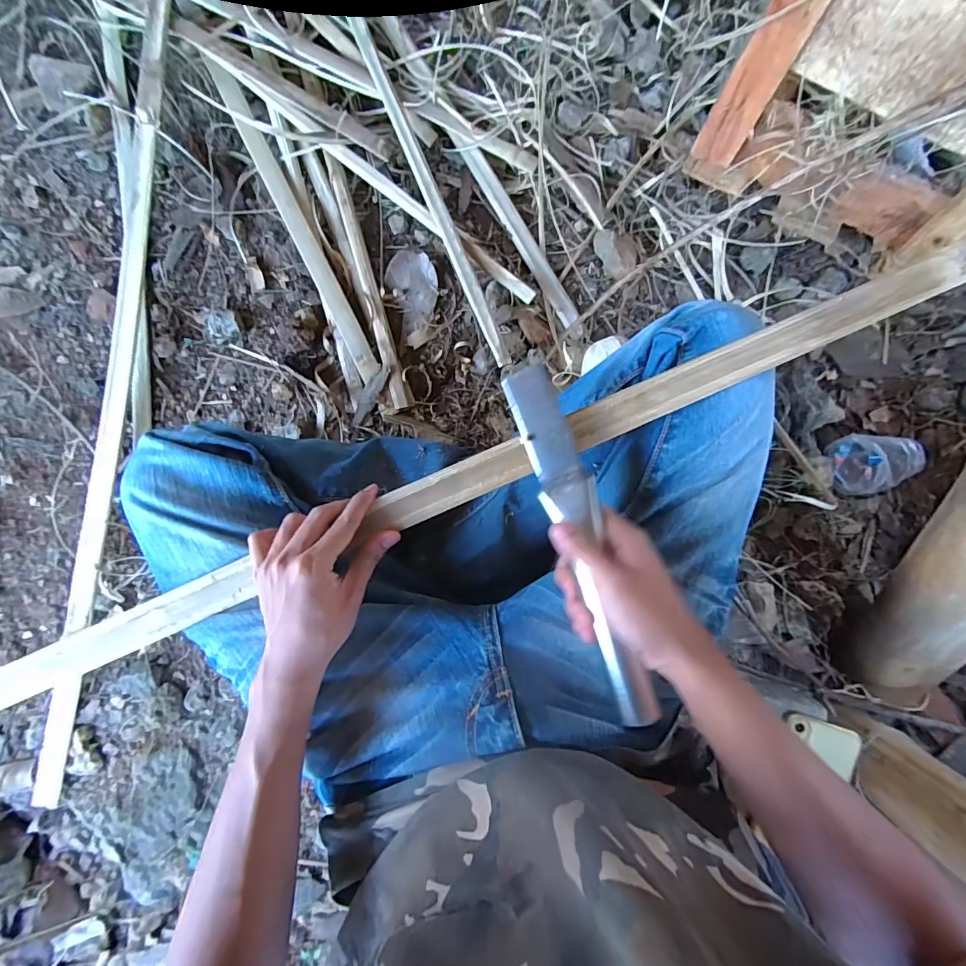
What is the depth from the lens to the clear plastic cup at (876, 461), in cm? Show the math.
Edges: (831, 471), (925, 452)
Physical size across the view ≈ 11.9 cm
Apparent size = √((925 − 831)² + (471 − 452)²) = 96 px
Focal length ≈ 440 px
Distance = focal length × physical size / apparent size = 440 × 11.9 / 96 = 54.5 cm
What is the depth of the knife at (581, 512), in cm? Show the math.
Edges: (522, 368), (654, 724)
Physical size across the view ≈ 28.7 cm
Apparent size = √((654 − 522)² + (724 − 368)²) = 380 px
Distance = focal length × physical size / apparent size = 440 × 28.7 / 380 = 33.2 cm
